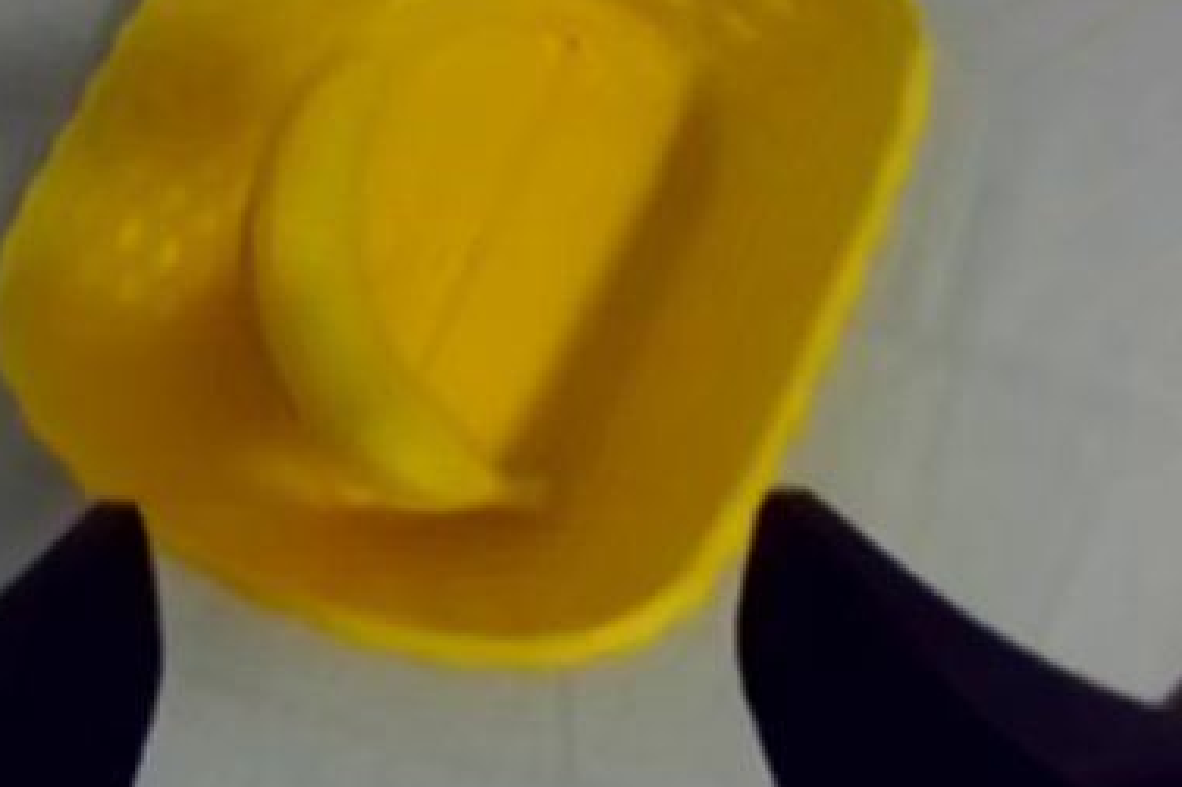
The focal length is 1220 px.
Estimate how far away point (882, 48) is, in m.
0.298
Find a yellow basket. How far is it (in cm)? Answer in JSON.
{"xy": [446, 227], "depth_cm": 38.9}
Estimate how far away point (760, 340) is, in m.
0.309
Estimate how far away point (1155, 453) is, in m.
0.386
